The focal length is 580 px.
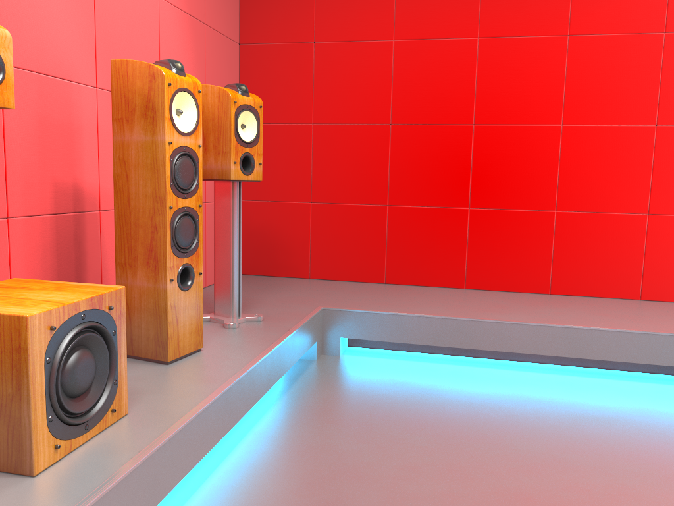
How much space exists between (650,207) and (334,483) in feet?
8.44

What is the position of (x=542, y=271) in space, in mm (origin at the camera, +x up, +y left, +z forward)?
(-113, -1235, 3506)

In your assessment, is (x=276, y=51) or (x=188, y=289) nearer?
(x=188, y=289)

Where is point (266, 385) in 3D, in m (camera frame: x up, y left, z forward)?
(-0.50, 0.26, 2.21)

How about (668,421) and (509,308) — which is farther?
(509,308)

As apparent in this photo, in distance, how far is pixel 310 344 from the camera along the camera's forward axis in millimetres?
2803

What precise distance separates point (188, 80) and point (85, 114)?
0.56 metres

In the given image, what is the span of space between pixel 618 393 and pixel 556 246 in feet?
3.63

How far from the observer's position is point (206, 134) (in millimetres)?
2518

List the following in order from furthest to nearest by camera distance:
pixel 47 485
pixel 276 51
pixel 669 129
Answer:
1. pixel 276 51
2. pixel 669 129
3. pixel 47 485

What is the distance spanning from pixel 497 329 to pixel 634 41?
1.83 m

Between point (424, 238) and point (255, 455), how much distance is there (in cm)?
205

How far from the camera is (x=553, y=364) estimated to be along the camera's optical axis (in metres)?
2.97

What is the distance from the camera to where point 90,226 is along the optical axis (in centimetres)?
238

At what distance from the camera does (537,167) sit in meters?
3.44

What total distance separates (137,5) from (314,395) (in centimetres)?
190

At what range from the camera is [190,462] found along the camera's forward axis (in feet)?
5.27

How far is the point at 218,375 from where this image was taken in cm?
194

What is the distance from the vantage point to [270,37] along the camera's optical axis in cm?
371

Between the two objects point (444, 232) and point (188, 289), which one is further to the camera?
point (444, 232)

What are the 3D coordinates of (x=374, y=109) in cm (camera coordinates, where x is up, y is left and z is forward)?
(89, -23, 361)

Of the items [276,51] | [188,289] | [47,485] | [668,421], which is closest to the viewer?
[47,485]

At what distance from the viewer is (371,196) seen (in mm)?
3684
